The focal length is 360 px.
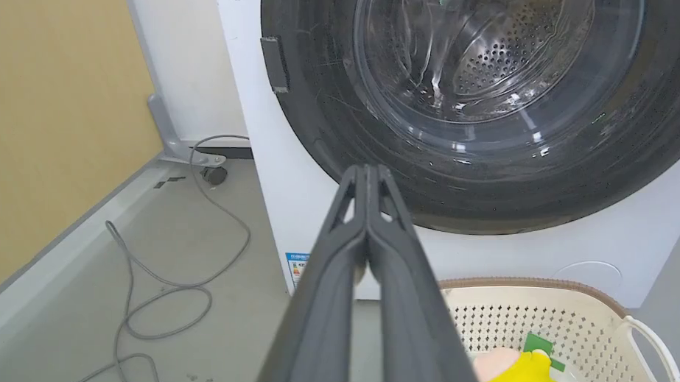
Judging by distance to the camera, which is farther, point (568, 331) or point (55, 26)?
point (55, 26)

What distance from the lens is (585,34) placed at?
0.372 meters

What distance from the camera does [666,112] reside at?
0.336 meters

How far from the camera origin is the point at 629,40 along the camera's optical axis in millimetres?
338

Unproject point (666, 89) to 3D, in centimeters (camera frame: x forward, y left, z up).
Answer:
(32.7, -33.9, 10.4)

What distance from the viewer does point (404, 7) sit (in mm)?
403

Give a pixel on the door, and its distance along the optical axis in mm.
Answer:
(318, 82), 408 mm

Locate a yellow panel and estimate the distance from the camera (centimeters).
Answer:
(17, 82), 71.3 centimeters

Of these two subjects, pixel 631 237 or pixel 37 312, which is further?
pixel 37 312

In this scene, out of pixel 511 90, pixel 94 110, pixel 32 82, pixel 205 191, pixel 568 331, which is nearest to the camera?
pixel 511 90

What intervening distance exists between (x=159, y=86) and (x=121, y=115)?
16.6cm

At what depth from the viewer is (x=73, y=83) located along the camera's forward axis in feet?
2.710

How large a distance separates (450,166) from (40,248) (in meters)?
0.859

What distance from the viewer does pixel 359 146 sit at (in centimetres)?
44.7

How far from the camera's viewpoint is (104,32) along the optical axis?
0.881 metres

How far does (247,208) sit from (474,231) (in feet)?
2.183

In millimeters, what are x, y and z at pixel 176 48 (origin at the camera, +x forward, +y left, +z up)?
(1002, 455, 394)

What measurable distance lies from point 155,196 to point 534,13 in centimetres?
105.7

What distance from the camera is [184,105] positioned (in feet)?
3.636
